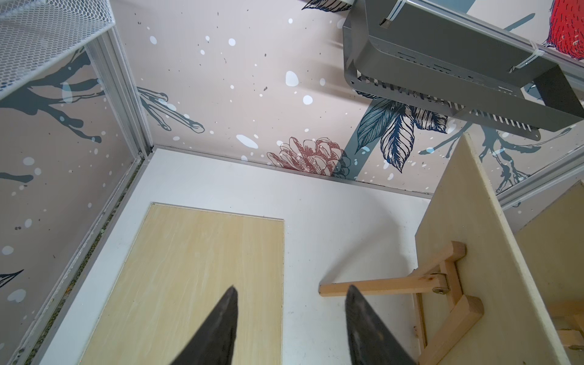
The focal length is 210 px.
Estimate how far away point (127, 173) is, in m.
0.527
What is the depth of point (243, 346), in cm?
34.9
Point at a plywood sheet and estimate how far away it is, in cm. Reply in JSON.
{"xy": [197, 251], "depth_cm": 41.5}
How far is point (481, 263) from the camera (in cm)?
24.2
